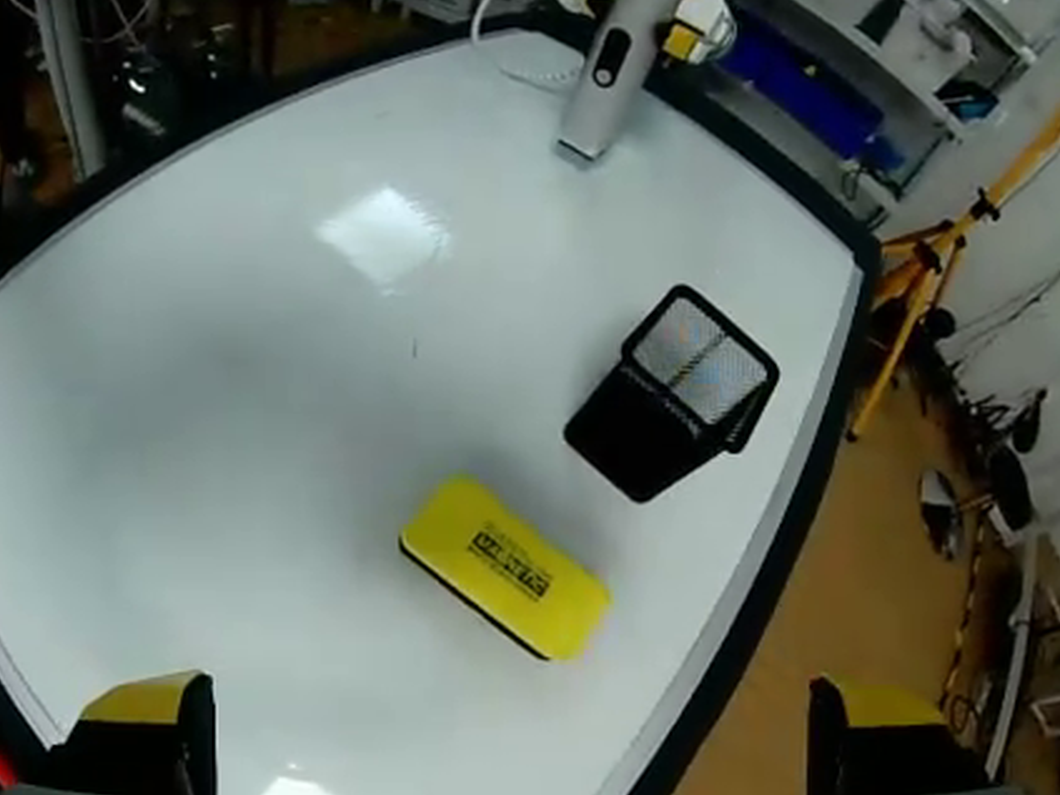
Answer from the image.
Quick check: the yellow eraser located at <462, 537> wider than 7 cm?
Answer:
no
wondering how long the yellow eraser located at <462, 537> is
Measure in centimetres. No need to be exact. Answer in a sentence.
Answer:
The span of the yellow eraser located at <462, 537> along its longest direction is 11 cm.
Where along the depth axis is the yellow eraser located at <462, 537>, counting from the camera (centimetres)? No need to be exact. Answer in a sentence.
Answer:
Relative to the camera, the yellow eraser located at <462, 537> sits at a depth of 27 cm.
